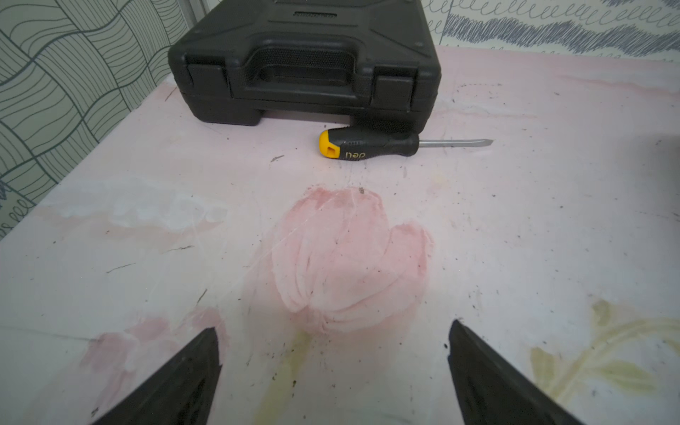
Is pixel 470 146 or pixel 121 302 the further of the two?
pixel 470 146

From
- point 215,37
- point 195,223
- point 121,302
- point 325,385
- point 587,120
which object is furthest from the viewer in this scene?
point 587,120

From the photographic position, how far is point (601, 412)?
11.8 cm

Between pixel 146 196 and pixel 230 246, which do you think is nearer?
pixel 230 246

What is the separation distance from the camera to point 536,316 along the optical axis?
14.3cm

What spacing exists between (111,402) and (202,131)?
20.3 centimetres

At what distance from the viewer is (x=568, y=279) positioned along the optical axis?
156 mm

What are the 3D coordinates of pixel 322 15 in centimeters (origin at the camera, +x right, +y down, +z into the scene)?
(-1.2, -18.0, 24.0)

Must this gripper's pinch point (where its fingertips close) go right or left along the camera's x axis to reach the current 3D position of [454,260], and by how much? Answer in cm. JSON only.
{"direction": "right", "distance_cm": 8.2}

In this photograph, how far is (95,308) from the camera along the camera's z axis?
14.5 cm

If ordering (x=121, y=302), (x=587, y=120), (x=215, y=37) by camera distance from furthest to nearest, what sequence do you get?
(x=587, y=120), (x=215, y=37), (x=121, y=302)

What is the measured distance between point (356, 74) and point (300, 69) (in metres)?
0.058

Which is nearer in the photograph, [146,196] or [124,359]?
[124,359]

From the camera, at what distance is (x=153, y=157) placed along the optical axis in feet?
0.717

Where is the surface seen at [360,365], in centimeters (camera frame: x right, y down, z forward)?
(1.4, 8.0, 12.9)

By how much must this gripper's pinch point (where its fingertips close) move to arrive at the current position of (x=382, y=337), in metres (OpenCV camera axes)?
(0.027, 0.020, 0.042)

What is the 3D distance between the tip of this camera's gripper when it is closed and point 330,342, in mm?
46

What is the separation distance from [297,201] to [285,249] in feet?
0.132

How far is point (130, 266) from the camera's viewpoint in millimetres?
160

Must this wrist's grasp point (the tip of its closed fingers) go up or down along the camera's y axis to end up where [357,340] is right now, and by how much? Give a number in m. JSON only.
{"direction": "down", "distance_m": 0.021}

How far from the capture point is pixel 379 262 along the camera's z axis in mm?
162

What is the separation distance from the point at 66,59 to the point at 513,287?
1.419 ft

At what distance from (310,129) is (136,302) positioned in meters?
0.187

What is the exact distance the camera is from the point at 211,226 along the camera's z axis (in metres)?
0.178

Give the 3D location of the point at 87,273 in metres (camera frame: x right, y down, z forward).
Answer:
(-0.164, 0.042, 0.158)

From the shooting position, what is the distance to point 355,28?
222 millimetres

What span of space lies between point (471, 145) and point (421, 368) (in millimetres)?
188
